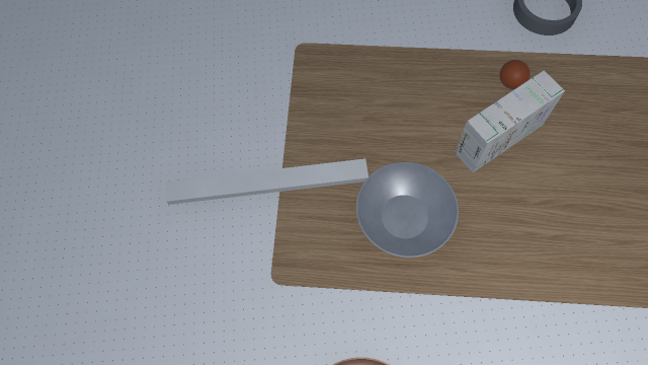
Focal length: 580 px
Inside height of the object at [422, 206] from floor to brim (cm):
3 cm
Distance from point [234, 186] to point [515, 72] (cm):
40 cm
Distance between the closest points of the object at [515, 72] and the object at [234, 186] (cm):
22 cm
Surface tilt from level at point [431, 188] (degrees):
41°
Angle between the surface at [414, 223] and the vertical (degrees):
90°
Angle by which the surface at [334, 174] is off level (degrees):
0°
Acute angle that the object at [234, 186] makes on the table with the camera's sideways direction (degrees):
7°
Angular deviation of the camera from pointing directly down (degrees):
24°
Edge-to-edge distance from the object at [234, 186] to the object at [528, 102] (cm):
12 cm
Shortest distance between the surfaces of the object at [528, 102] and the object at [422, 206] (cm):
5 cm
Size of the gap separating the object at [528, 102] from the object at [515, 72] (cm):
2 cm
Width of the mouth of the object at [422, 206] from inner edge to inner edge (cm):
12 cm
